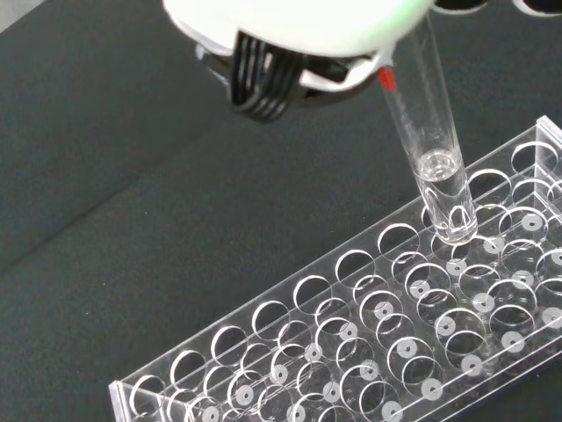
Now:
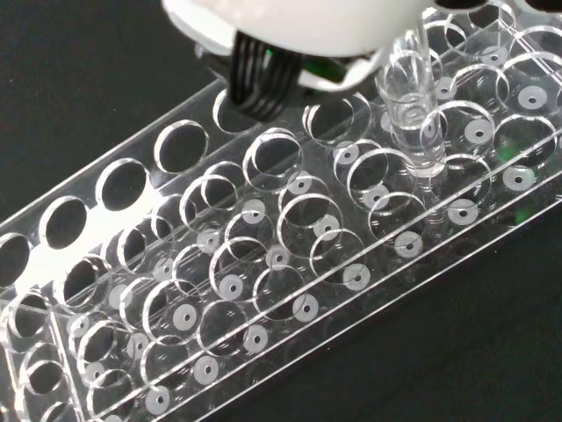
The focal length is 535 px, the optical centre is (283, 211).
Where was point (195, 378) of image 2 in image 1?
out of view
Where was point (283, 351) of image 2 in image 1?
out of view
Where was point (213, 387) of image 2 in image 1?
out of view
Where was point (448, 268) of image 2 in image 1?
[503, 385]
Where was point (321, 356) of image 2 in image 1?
out of view
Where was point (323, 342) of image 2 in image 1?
out of view
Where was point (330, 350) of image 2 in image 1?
out of view
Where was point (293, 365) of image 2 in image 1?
out of view
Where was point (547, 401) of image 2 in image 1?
out of view
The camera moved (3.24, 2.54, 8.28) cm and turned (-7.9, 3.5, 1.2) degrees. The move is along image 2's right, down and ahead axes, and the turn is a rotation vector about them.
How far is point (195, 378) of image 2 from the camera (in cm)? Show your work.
Match in image 1: out of view, so can't triangulate
Depth by eye ≈ 22.2 cm
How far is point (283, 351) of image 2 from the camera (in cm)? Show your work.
Match in image 1: out of view, so can't triangulate
Depth by eye ≈ 21.7 cm
